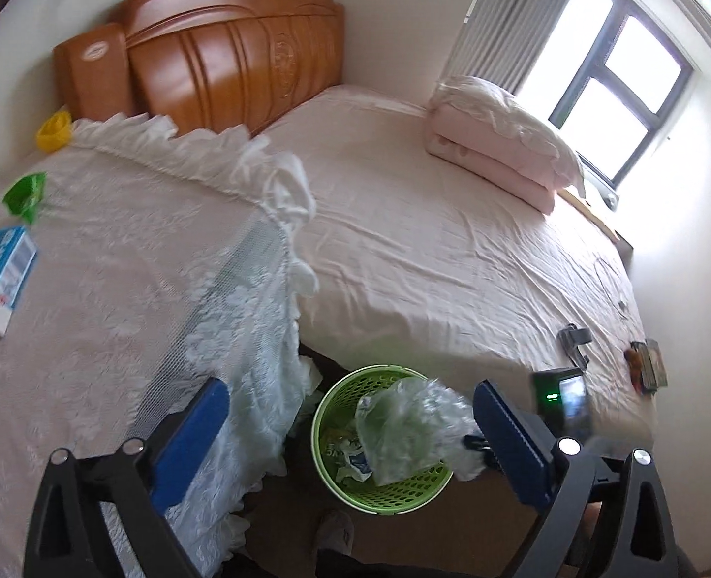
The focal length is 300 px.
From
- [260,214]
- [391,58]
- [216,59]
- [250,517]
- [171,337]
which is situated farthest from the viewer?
[391,58]

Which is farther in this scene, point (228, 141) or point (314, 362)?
point (314, 362)

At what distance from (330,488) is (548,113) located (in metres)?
2.62

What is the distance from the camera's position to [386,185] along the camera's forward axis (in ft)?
2.99

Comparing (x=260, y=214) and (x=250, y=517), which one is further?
(x=250, y=517)

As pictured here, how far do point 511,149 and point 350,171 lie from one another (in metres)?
0.65

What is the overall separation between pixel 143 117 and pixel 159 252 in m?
0.29

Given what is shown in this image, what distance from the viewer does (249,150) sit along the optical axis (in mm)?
304

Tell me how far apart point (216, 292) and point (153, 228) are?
0.10 m

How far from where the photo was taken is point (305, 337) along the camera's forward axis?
0.63 meters

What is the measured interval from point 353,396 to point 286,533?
57.5 cm

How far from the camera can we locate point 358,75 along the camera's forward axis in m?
1.44

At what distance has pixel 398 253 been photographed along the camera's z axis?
745 millimetres

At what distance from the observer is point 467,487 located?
89.8cm

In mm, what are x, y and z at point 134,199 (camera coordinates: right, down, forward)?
(-239, -100, 255)

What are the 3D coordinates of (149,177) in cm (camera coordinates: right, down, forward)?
(-23.9, -13.3, 27.7)

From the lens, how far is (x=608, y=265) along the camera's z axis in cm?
116.3

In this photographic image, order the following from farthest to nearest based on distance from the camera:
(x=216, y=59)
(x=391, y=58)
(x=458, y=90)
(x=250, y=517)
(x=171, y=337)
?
(x=391, y=58), (x=458, y=90), (x=250, y=517), (x=216, y=59), (x=171, y=337)

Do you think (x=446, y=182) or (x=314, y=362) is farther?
(x=446, y=182)

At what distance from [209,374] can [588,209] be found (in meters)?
1.98

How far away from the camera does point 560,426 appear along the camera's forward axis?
19.2cm

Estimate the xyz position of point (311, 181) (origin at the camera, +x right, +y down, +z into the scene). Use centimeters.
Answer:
(-12.4, -30.8, 82.8)

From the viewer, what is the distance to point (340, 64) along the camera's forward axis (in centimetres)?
133.6
